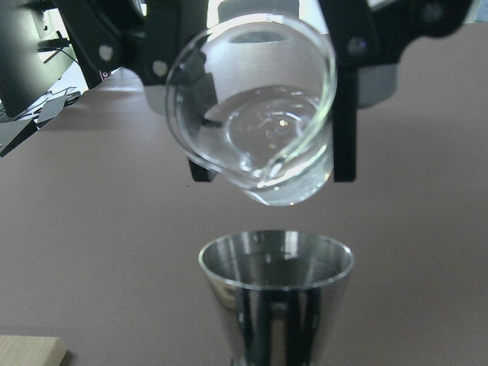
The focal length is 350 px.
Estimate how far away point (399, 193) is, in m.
0.40
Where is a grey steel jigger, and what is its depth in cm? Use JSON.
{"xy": [278, 281], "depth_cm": 14.3}
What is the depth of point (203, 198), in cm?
42.8
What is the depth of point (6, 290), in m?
0.34
